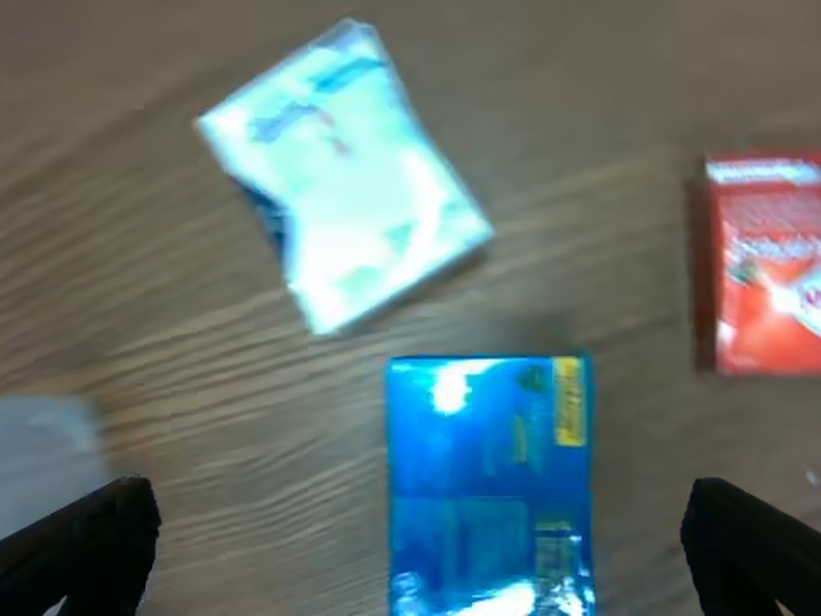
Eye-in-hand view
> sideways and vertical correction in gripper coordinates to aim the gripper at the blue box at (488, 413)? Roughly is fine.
0.03 meters right / 0.06 meters down
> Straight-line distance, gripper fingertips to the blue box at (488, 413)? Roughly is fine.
Approximately 0.13 meters
